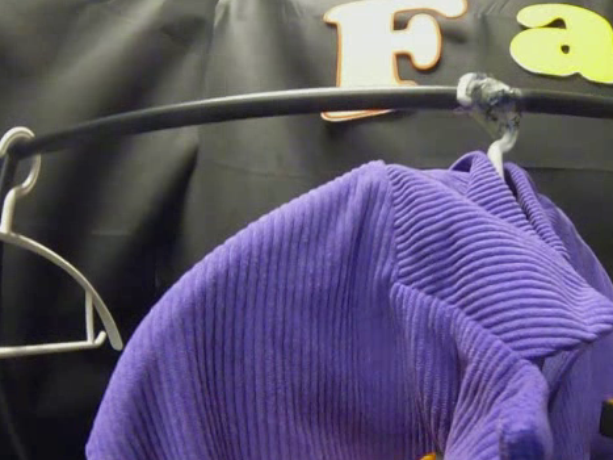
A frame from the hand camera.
Prompt: What's the distance to the black rod at x=247, y=104 from the camera position (mm)? A rough figure will do.
Response: 248

Prompt: How do the purple ribbed garment at x=326, y=334 and pixel x=171, y=250 compare, which is closer to the camera?
Response: purple ribbed garment at x=326, y=334

Prompt: is pixel x=197, y=301 further away than 190 millimeters from cam
Response: nope

Prompt: Let me know the depth of pixel x=495, y=121. In mm, please. A rough figure will do.
Response: 229

Prompt: Quick sanity check: pixel x=110, y=221 more than 250 millimeters out from the camera?
Response: yep

Prompt: Which of pixel x=355, y=277 and pixel x=553, y=66 is at the front, depth-wise?
Response: pixel x=355, y=277

